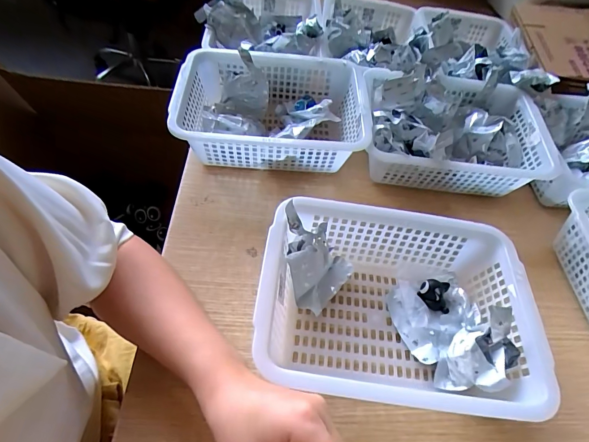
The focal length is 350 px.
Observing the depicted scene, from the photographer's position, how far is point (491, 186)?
1.653ft

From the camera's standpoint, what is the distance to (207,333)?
0.302 metres

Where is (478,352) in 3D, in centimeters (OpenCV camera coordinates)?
(17.2, 12.2, 32.8)

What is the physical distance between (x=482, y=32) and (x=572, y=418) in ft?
2.391

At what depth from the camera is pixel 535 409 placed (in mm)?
289

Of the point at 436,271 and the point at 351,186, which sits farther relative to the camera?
the point at 351,186

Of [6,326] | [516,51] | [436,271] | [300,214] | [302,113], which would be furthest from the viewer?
[516,51]

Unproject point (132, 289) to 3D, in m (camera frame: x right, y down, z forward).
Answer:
(-0.151, 0.064, 0.326)

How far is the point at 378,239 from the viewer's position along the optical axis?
1.371 ft

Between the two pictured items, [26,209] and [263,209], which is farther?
[263,209]

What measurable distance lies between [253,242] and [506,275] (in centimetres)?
29.1

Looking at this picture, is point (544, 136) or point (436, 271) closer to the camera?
point (436, 271)

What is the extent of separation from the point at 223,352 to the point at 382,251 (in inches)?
9.04

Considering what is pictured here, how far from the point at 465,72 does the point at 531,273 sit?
1.106 ft

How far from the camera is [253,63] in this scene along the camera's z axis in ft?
1.802

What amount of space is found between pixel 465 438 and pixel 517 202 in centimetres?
36.6

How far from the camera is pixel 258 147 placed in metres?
0.454

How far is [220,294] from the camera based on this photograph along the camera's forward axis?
1.340ft

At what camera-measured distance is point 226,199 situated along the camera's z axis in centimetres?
49.8

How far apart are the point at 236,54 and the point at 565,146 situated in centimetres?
56.2

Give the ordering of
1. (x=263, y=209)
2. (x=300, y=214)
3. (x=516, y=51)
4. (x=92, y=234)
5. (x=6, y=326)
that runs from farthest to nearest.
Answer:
1. (x=516, y=51)
2. (x=263, y=209)
3. (x=300, y=214)
4. (x=92, y=234)
5. (x=6, y=326)

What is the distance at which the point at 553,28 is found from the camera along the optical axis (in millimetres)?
670

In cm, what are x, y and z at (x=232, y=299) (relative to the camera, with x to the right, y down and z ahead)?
(-7.1, 9.1, 40.6)
